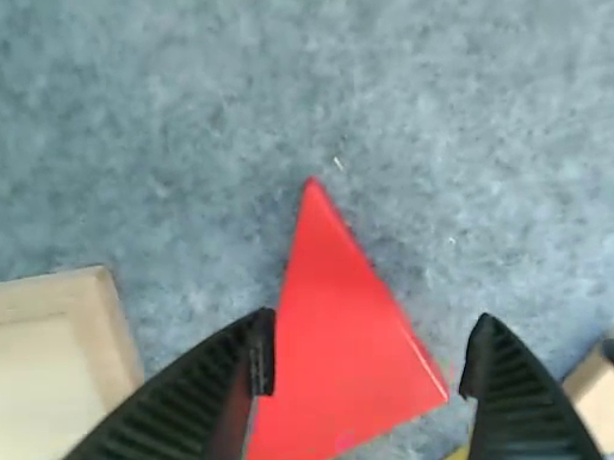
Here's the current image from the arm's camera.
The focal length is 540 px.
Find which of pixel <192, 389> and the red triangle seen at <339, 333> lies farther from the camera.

The red triangle seen at <339, 333>

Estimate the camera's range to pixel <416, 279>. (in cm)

About 14.1 cm

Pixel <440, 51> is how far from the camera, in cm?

About 12.4 cm

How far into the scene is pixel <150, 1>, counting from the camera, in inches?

About 5.0 in

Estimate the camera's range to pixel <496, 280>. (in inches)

About 5.5 in

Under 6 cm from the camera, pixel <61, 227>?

No

